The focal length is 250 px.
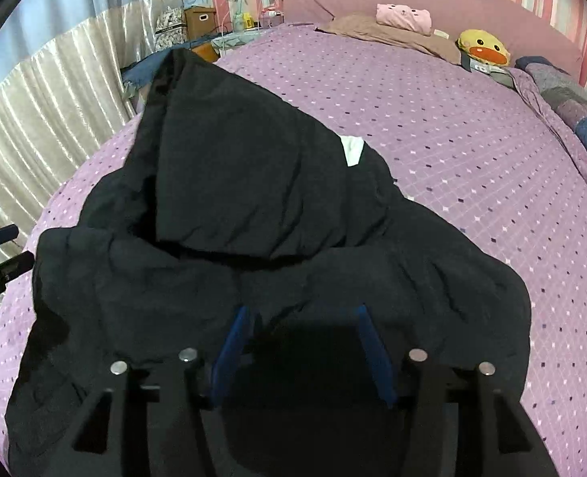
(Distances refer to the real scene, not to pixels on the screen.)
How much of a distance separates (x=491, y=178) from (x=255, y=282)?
0.40 meters

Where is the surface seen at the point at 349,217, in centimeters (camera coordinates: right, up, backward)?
(5.0, 1.9, -21.6)

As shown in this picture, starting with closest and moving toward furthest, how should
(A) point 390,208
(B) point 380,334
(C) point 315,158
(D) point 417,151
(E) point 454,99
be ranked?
(B) point 380,334
(C) point 315,158
(A) point 390,208
(D) point 417,151
(E) point 454,99

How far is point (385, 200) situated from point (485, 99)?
0.70 m

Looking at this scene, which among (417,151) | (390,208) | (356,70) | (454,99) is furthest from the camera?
(356,70)

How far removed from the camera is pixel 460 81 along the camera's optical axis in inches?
22.65

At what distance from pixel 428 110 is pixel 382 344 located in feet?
1.74

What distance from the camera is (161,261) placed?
0.482ft

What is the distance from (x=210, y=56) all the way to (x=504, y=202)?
1.77 m

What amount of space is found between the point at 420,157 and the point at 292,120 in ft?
0.85

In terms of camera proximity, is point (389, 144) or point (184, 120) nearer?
point (184, 120)

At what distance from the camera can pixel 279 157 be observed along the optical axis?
0.15 m

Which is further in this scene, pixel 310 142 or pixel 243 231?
pixel 310 142

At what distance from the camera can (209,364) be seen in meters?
0.07

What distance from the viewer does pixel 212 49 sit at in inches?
49.24

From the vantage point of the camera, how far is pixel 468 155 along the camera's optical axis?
1.111 feet

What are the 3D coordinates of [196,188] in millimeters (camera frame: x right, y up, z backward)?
(-54, 28, -129)

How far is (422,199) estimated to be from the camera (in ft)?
0.94

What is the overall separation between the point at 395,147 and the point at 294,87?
0.956 feet

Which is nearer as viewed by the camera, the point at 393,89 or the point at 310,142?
the point at 310,142

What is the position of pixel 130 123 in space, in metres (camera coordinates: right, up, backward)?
(-0.421, 0.298, -0.489)

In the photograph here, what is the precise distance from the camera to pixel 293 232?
155mm

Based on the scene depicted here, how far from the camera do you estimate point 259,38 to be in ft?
2.88
